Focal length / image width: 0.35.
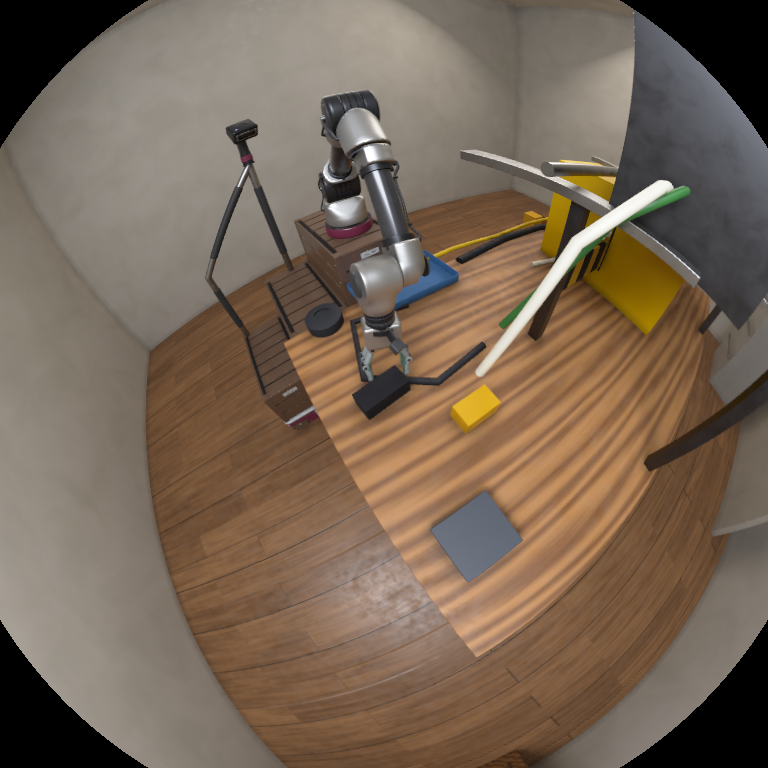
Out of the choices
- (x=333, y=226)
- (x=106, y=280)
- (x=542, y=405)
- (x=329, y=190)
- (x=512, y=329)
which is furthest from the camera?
(x=106, y=280)

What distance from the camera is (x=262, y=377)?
1181 mm

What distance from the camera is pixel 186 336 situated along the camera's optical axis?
6.877 feet

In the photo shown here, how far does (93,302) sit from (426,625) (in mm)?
3289

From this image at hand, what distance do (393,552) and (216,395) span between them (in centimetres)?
152.8

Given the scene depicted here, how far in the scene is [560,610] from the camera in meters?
0.77

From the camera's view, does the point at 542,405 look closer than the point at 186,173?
Yes

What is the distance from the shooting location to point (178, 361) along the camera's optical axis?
193.4 cm

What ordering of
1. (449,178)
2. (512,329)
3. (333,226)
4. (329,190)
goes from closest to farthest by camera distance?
(512,329) → (329,190) → (333,226) → (449,178)

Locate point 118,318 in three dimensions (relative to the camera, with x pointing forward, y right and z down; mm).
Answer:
(1657, -2542, -627)

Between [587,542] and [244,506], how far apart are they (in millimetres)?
1517

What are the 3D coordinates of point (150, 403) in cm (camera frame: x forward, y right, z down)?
(174.0, -202.4, 16.9)

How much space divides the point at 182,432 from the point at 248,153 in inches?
69.41

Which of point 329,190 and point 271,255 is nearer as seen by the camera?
point 329,190

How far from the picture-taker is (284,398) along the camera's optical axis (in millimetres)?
1178

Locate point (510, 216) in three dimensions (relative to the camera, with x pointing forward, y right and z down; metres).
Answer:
(2.511, 1.475, -1.953)

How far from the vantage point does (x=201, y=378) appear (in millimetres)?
1779

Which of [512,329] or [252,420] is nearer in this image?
[512,329]

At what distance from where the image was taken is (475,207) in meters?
2.67

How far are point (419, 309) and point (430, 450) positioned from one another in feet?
1.47

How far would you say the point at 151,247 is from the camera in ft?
4.91

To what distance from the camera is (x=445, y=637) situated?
0.82 meters

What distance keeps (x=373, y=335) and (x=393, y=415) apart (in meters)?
0.21
